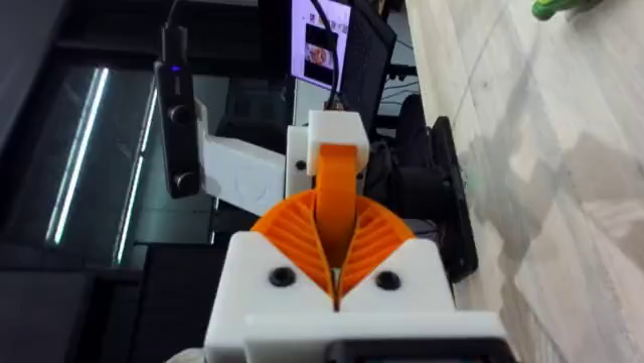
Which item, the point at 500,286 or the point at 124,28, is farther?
the point at 124,28

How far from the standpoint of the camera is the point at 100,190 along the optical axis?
2.764 m

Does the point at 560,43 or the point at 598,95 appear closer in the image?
the point at 598,95

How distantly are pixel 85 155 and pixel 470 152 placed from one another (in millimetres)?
3139

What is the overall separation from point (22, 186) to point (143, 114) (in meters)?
0.958

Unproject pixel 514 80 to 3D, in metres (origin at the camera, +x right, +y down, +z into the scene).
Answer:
(0.166, -0.084, 0.325)

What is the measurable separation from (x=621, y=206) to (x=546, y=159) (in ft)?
0.236

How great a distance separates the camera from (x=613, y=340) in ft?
0.702

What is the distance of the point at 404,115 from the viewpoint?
6.226ft

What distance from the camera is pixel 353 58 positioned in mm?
1051

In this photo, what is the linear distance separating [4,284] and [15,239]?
609 millimetres

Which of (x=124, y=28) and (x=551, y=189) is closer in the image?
(x=551, y=189)

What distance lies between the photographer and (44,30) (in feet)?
8.864

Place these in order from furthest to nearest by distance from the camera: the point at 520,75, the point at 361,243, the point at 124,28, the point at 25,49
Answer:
the point at 124,28 > the point at 25,49 > the point at 520,75 > the point at 361,243

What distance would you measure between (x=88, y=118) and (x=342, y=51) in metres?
2.604

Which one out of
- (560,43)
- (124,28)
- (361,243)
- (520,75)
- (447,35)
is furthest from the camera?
(124,28)

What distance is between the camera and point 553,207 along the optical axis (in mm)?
268

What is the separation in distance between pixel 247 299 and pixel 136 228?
3.123 m

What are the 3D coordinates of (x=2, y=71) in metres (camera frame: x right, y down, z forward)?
(-2.217, -0.714, 2.518)

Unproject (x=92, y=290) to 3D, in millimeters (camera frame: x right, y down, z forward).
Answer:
(-1287, 633, 2017)

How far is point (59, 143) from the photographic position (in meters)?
2.700

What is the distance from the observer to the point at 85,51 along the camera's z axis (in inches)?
110.32

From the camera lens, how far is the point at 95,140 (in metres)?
2.869
